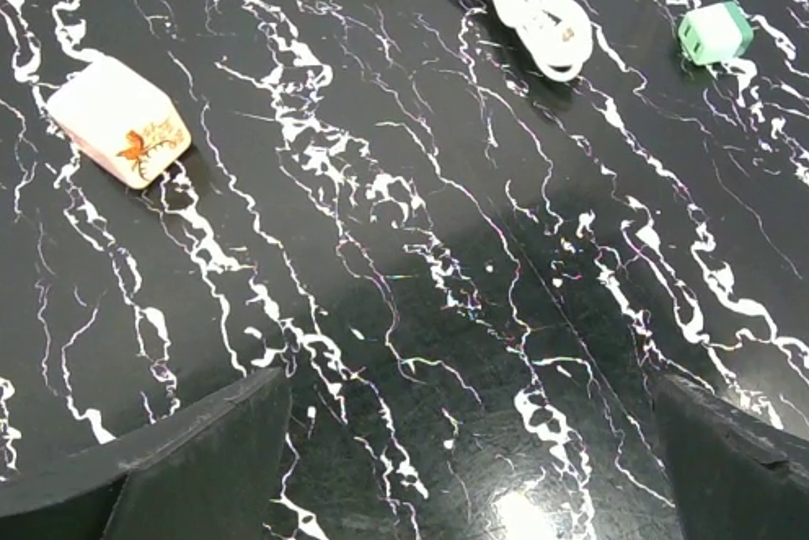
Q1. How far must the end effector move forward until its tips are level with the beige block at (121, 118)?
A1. About 27.6 cm along the axis.

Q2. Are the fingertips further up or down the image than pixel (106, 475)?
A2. The fingertips are further up in the image.

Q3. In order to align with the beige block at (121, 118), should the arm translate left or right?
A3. left

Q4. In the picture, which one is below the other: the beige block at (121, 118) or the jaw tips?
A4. The jaw tips appear below the beige block at (121, 118) in the picture.

